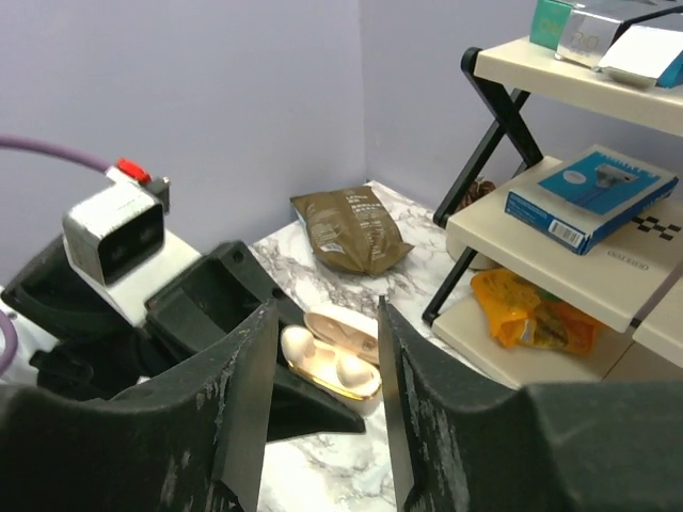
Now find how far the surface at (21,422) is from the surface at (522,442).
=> 4.2 centimetres
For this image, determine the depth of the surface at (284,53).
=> 77.3 centimetres
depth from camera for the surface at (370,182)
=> 104.7 centimetres
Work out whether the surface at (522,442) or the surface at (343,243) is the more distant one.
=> the surface at (343,243)
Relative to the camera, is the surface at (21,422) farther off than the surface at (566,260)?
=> no
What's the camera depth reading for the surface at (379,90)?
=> 90.7 centimetres
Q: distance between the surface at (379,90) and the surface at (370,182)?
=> 22.6 centimetres
